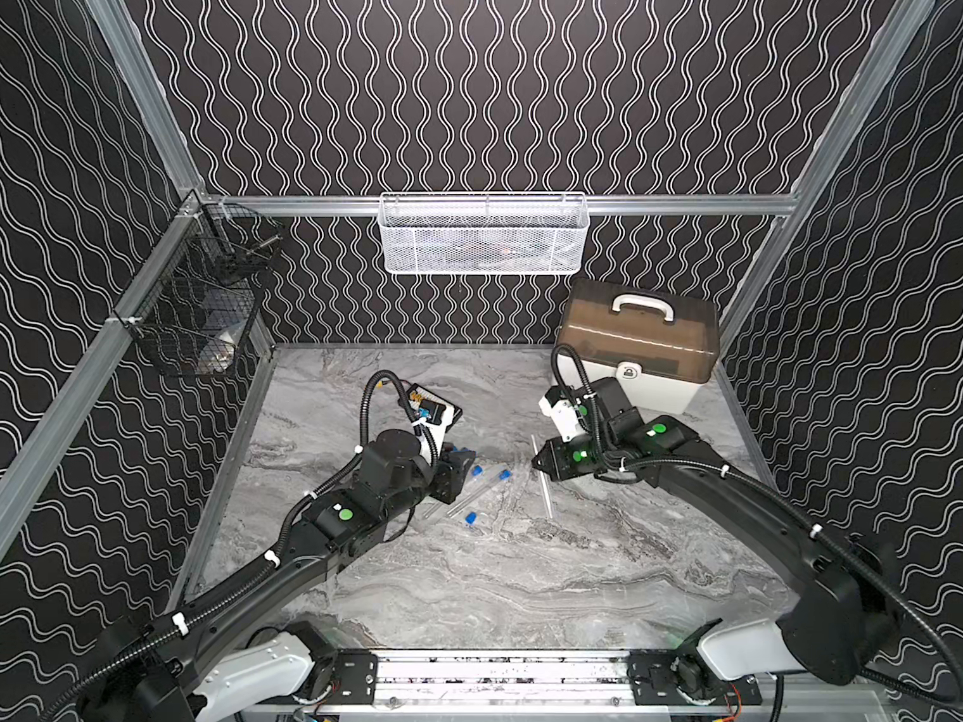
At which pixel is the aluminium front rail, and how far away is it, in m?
(403, 681), 0.772 m
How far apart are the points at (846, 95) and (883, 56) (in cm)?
6.9
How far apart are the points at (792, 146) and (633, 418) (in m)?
0.67
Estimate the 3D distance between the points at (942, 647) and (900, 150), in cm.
75.1
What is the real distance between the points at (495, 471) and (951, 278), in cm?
76.3
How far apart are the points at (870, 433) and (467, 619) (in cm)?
73.9
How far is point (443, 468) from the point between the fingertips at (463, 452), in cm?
10.8
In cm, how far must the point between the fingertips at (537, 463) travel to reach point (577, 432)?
11.7
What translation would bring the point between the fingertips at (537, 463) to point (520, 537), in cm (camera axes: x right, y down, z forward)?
-1.9, 15.5, 9.2
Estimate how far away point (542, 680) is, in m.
0.77
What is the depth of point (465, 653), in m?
0.79
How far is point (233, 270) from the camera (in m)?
0.94
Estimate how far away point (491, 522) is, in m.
0.93
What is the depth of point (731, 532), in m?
0.51
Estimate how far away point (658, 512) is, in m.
0.95
